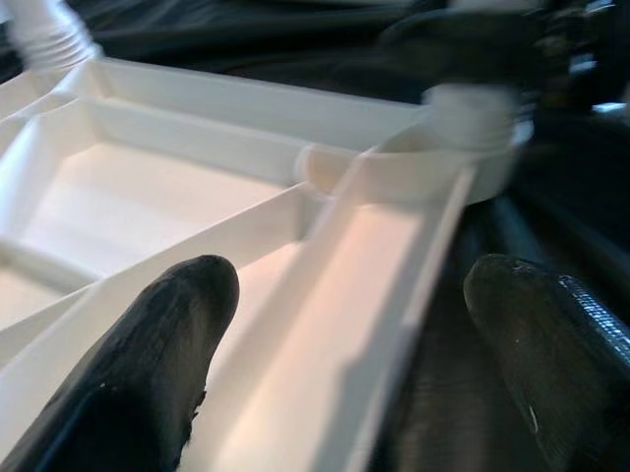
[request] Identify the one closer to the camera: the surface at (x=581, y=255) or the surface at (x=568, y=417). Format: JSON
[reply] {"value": "surface at (x=568, y=417)"}
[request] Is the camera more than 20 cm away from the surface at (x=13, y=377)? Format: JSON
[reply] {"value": false}
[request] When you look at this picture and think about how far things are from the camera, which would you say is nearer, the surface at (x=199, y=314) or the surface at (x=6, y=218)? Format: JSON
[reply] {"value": "surface at (x=199, y=314)"}
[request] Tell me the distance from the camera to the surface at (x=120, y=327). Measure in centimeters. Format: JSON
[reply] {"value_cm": 6.5}
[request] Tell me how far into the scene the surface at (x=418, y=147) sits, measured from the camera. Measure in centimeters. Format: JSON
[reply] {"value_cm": 20.5}
